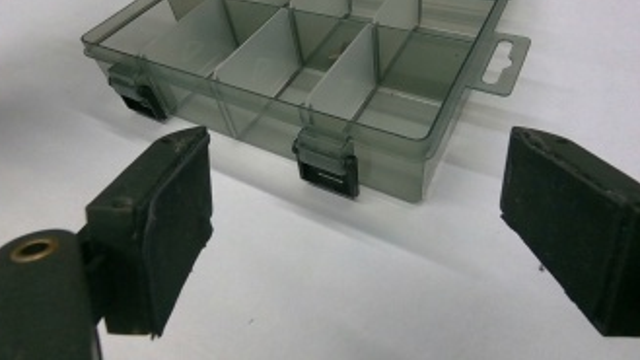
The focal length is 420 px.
Query: How wide is the black latch @ (325, 150), so I know how far to open the claw? Answer in a sentence.
Result: A grasp on the black latch @ (325, 150) requires a jaw opening of about 2.8 cm.
Query: For this image, determine the depth of the black latch @ (325, 150). Answer in a sentence.
Result: The camera sees the black latch @ (325, 150) at a depth of 16.6 cm.
